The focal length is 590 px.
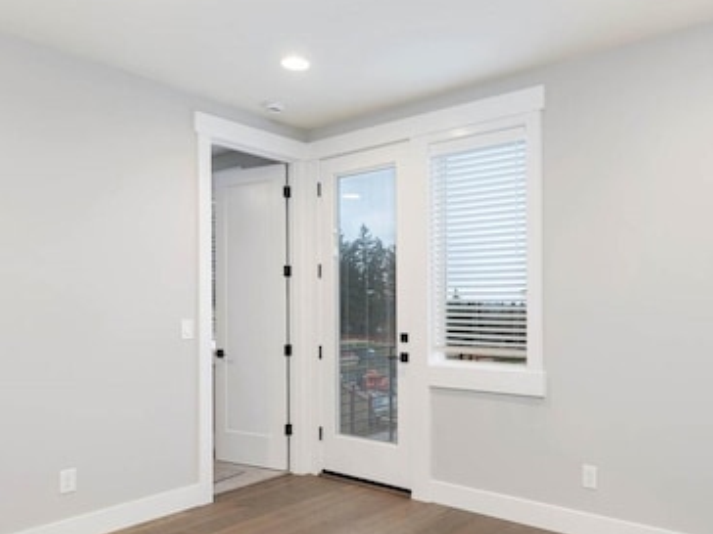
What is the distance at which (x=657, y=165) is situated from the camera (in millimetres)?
2949

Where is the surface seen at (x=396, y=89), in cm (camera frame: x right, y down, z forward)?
(28, -114, 388)

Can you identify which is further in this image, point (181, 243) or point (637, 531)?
point (181, 243)

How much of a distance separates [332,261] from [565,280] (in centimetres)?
193

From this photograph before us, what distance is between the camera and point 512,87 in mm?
3574

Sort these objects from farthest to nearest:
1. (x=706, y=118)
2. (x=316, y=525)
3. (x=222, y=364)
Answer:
(x=222, y=364), (x=316, y=525), (x=706, y=118)

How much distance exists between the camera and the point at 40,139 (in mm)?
3486

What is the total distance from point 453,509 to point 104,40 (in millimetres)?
3355

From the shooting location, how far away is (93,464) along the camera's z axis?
3.58 meters

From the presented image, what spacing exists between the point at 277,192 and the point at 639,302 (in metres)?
2.95

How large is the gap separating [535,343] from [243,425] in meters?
2.70

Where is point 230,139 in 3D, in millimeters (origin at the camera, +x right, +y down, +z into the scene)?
(-846, -873, 4325)

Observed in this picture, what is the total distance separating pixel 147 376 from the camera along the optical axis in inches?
151

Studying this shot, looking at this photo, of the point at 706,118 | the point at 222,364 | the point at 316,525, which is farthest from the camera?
the point at 222,364

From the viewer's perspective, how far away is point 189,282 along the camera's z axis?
13.3ft

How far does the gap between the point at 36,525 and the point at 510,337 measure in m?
2.80

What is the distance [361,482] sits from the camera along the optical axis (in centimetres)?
435

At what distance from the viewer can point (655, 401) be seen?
289 centimetres

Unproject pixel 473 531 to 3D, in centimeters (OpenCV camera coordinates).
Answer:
(68, 154, 332)

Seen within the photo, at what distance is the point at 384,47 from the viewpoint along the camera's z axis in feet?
10.7

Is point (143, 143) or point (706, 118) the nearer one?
point (706, 118)

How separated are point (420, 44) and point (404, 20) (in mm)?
263

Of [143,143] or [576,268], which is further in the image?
[143,143]
